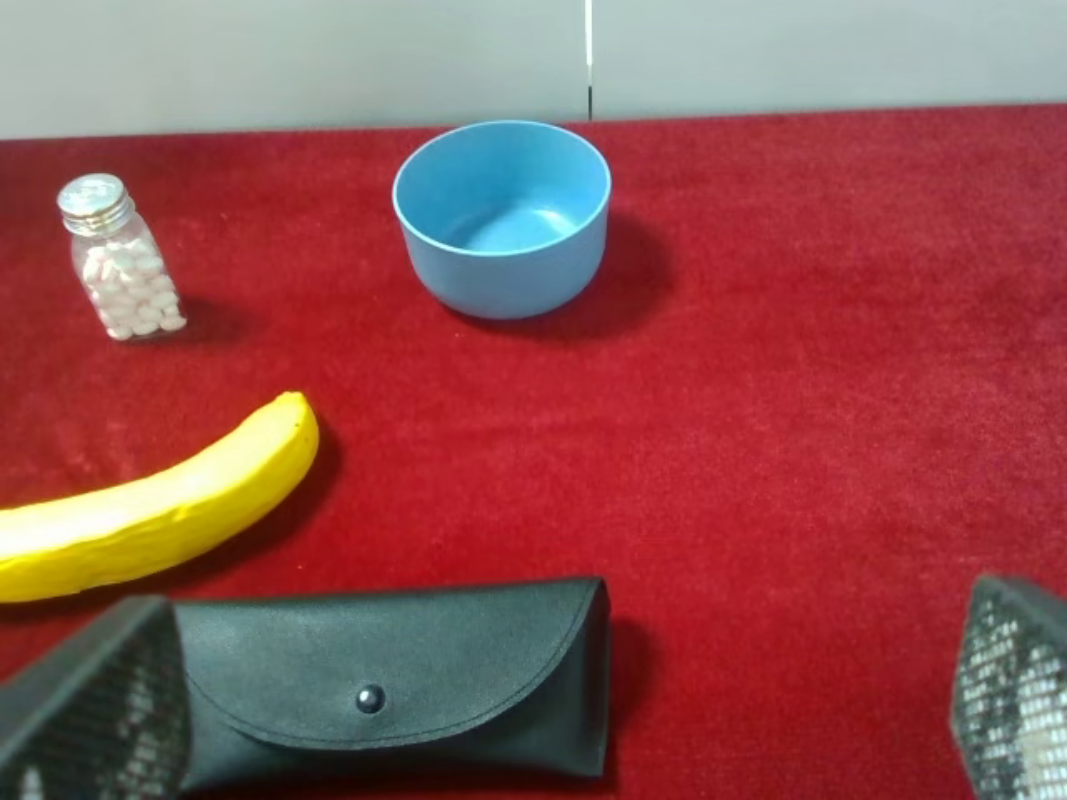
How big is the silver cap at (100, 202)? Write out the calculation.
True size ≈ 3.1 cm
Endpoints: (63, 215), (127, 193)
Size in the image = √((127 - 63)² + (215 - 193)²) = 68 px
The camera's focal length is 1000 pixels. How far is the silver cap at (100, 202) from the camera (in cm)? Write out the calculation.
Distance = focal length × true size / size in the image = 1000 × 3.1 / 68 = 45.6 cm
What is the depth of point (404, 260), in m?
0.569
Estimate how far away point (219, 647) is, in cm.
37.5
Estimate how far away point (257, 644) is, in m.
0.375
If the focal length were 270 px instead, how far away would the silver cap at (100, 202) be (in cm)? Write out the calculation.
Distance = focal length × true size / size in the image = 270 × 3.1 / 68 = 12.3 cm
